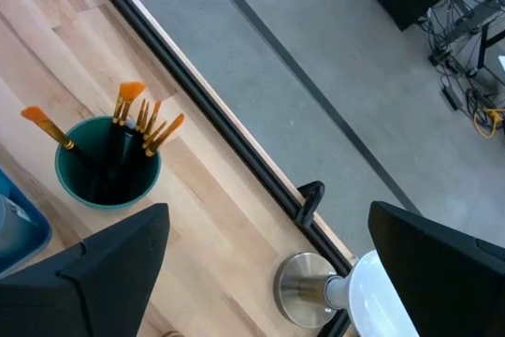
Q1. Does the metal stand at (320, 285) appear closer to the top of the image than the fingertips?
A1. no

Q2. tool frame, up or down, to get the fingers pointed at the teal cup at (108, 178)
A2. down

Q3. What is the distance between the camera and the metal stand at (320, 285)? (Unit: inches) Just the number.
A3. 15.1

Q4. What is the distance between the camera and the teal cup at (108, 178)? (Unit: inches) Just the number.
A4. 13.0

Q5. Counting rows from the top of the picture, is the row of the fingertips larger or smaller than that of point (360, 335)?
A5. smaller

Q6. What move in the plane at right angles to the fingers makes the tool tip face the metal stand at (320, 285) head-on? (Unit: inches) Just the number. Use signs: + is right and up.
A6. 3.1, -8.6

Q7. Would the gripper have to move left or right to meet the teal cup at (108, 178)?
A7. left

